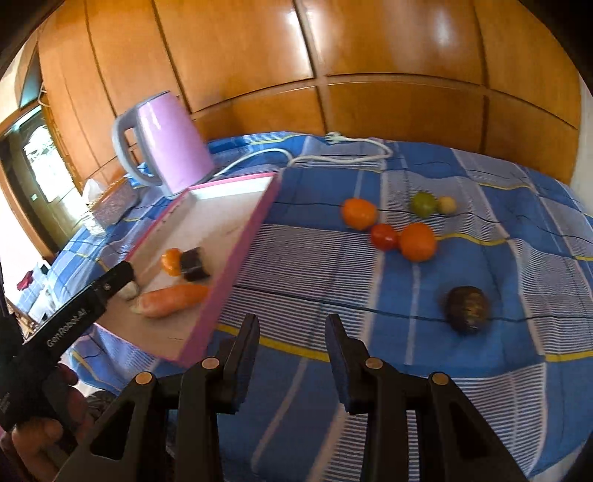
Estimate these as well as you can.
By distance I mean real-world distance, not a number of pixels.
Query: Can you estimate how far pixel (428, 296) is from pixel (242, 304)? Use a full sentence.
Result: The vector from pixel (242, 304) to pixel (428, 296) has a length of 6.8 inches.
Query: Please compare pixel (450, 183) and pixel (361, 381) and say which is nearer to the camera. Use a full sentence.
Result: The nearer to the camera, of pixel (450, 183) and pixel (361, 381), is pixel (361, 381).
Query: How far is pixel (361, 381) from pixel (409, 370)? Use a full sentence.
Result: The estimated distance from pixel (409, 370) to pixel (361, 381) is 3.7 inches.
Query: How far is pixel (219, 441) away from pixel (450, 183)? Use a full sentence.
Result: The segment joining pixel (219, 441) and pixel (450, 183) has a length of 16.8 inches.
Query: does the camera sit more than 3 inches from pixel (409, 370)
Result: yes
Query: How far does the camera sit from pixel (242, 304)? Use a full sentence.
Result: Measured from the camera, pixel (242, 304) is 8.4 inches away.
Query: What is the distance between the camera and pixel (154, 231)? Use a full sentence.
Result: The distance from the camera to pixel (154, 231) is 12.7 inches.
Query: Along the viewing direction, how far away is pixel (219, 441)? Use a full sentence.
Result: From the lens, pixel (219, 441) is about 4.8 inches away.
